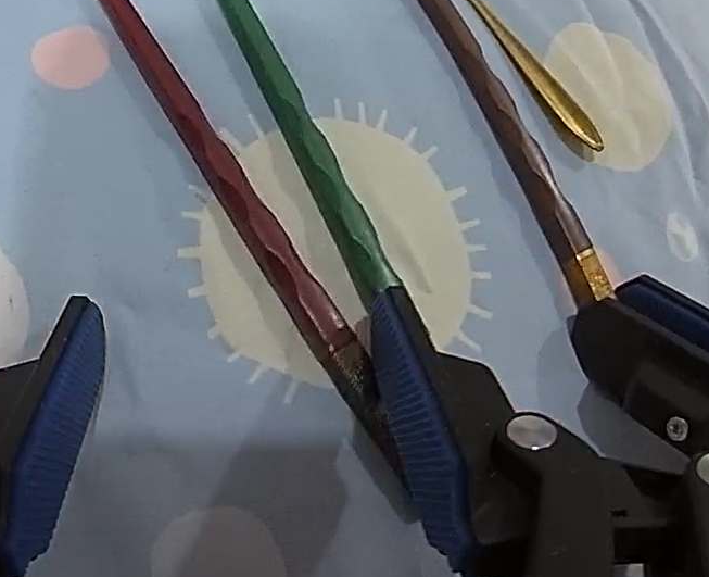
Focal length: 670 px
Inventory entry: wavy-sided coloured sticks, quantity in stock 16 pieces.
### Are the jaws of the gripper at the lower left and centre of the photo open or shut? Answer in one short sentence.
The jaws are open, with a wide gap between them.

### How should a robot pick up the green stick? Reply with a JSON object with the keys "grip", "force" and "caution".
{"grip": "close the jaws across its narrow width", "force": "gentle but firm", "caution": "avoid catching the stick beside it or the cloth"}

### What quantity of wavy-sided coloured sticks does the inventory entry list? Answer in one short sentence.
The entry lists 16 pieces in stock.

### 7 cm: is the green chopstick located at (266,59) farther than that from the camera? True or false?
True.

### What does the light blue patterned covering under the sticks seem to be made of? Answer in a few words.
Woven fabric

